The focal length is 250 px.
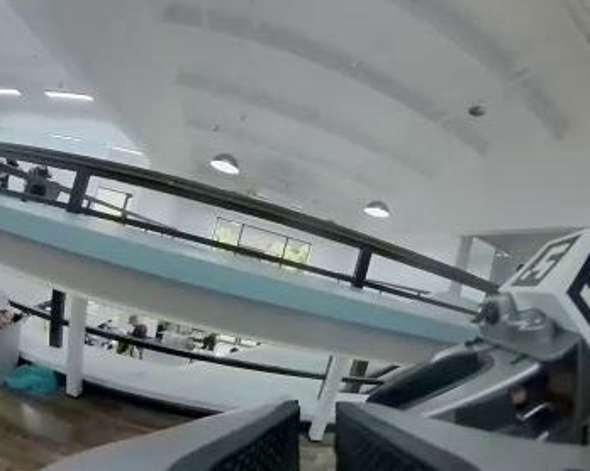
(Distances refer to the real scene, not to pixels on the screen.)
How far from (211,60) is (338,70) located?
83.77 inches

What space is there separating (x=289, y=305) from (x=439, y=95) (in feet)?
14.582

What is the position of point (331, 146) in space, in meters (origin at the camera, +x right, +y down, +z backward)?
(0.776, -1.964, -5.564)

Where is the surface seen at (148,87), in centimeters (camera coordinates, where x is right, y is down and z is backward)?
(-238.9, -249.0, -376.7)

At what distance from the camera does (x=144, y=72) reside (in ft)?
11.381

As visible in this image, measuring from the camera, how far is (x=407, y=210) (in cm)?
611.5

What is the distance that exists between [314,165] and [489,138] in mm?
3889

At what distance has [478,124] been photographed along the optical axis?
357.9 cm

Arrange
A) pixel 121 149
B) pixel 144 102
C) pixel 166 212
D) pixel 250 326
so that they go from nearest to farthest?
pixel 250 326, pixel 144 102, pixel 121 149, pixel 166 212

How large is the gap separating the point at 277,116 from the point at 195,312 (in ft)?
17.521

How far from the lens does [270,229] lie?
7783mm

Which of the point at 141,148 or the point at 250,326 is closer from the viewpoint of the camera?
the point at 250,326

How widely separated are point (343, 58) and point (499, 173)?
3164 millimetres

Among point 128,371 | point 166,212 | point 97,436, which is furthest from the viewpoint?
point 166,212

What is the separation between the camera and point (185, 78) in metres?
4.565

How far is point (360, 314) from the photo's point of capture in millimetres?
259

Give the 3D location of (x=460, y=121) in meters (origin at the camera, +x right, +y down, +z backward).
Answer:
(2.676, -1.993, -3.714)

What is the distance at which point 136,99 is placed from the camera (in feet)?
11.868

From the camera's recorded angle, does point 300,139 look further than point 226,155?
Yes

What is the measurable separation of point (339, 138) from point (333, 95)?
1.048 metres

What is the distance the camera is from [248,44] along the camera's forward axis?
137.81 inches

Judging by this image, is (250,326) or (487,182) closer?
(250,326)

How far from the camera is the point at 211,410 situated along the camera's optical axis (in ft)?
3.168
